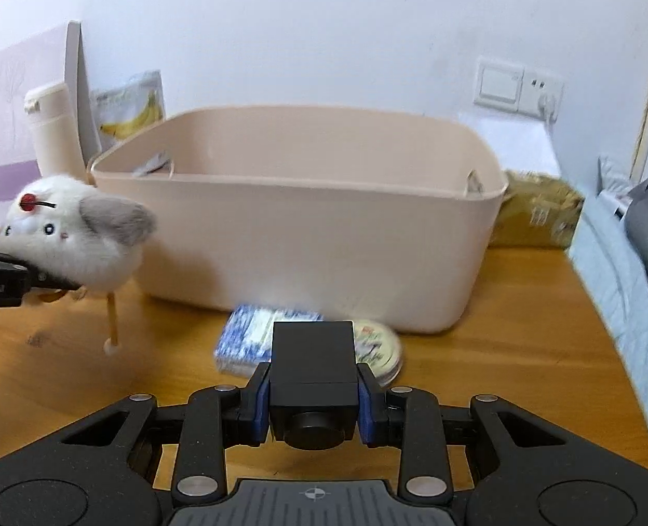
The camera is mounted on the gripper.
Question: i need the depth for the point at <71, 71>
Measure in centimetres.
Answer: approximately 60.6 cm

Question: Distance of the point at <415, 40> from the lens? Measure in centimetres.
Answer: approximately 57.9 cm

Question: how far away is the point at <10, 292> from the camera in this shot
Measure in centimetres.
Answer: approximately 12.5 cm

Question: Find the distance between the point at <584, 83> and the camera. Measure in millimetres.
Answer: approximately 556 mm

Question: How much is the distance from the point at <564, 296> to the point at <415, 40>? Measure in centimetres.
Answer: approximately 49.5 cm

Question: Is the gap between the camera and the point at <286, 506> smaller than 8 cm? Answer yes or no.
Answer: yes

